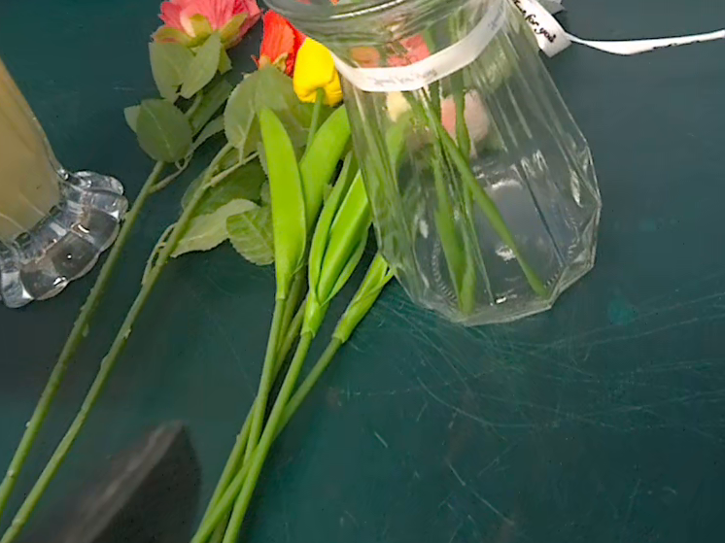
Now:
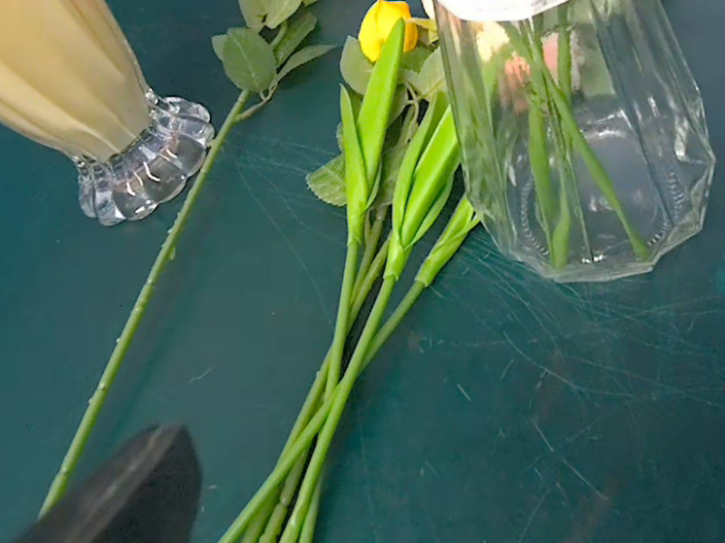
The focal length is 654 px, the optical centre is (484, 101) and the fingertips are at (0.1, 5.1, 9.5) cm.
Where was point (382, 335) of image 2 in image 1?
[300, 393]
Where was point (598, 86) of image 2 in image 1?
[495, 142]
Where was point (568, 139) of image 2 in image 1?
[468, 193]
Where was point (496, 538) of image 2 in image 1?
out of view
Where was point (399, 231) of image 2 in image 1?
[316, 290]
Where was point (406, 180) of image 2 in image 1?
[322, 239]
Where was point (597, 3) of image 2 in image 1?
[487, 70]
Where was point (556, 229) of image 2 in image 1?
[463, 277]
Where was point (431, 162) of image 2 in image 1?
[345, 221]
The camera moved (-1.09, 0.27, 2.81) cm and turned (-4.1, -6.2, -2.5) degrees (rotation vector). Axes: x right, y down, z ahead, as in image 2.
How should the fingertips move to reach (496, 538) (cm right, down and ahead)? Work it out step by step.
In image 1: out of view, so can't triangulate
Depth by eye ≈ 24.1 cm
Right of the camera ≈ 0.4 cm
Down from the camera ≈ 15.1 cm
From the fingertips = (right, down, depth) - fingertips = (0.4, 15.1, 24.1) - (0.1, 5.1, 9.5) = (0.3, 10.0, 14.6) cm
Between the fingers? no
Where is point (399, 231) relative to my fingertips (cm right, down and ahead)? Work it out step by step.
In image 1: (316, 290)
Lens distortion: small
Corrected for the turn = (316, 290) rotated by (4.1, 6.2, 2.5) degrees = (385, 231)
Disparity in x = 385 - 399 = -14 px
Pixels from centre = 385 - 484 = -99 px
Depth = (focal length · move right - pixels from centre · move ahead) / disparity = (654 · (-1.09) - (-99) · 2.81) / (-14) = (-712.86 - (-278.19)) / (-14) = -434.67 / (-14) = 31.0 cm
Right of the camera ≈ -4.0 cm
Down from the camera ≈ 5.8 cm
From the fingertips = (right, down, depth) - fingertips = (-4.0, 5.8, 31.0) - (0.1, 5.1, 9.5) = (-4.1, 0.7, 21.5) cm
Between the fingers? no
